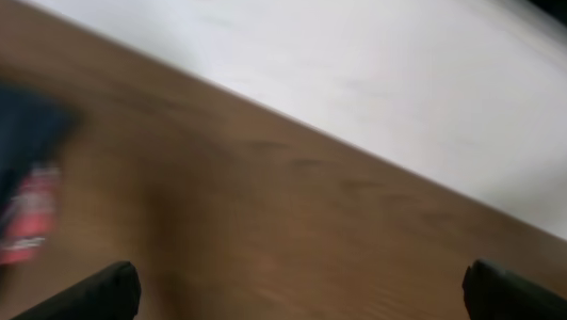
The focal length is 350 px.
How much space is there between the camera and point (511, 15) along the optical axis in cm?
46.7

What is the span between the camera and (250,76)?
0.634 meters

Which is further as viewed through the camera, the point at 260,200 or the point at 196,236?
the point at 260,200

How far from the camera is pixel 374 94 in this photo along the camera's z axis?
2.017ft

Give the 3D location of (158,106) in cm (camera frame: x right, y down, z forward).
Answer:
(-21.2, -9.2, 59.9)

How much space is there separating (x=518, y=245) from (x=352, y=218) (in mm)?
472

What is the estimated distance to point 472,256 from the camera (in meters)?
0.719

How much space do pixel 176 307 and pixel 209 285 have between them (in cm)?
5.0

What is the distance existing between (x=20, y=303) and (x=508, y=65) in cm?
72.7

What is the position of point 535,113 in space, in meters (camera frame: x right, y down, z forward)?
(0.445, -0.082, 0.581)

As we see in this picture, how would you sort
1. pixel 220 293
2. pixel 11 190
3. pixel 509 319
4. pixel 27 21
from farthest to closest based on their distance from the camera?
pixel 27 21 > pixel 220 293 > pixel 11 190 > pixel 509 319

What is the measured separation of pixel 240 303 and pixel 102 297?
44.6cm

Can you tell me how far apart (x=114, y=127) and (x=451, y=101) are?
56.4cm

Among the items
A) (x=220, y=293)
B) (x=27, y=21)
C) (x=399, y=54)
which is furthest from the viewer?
(x=27, y=21)

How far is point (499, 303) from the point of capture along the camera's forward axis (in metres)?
0.076

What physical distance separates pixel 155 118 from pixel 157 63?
4.84 inches

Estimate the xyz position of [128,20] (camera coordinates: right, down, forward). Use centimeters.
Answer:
(-25.9, -23.3, 58.8)

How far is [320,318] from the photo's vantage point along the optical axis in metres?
0.528

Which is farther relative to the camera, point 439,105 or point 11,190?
point 439,105

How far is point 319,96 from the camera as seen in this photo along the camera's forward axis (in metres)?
0.644

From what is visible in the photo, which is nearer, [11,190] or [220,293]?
[11,190]

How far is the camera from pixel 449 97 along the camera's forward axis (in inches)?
23.23

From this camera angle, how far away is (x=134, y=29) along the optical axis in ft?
1.967
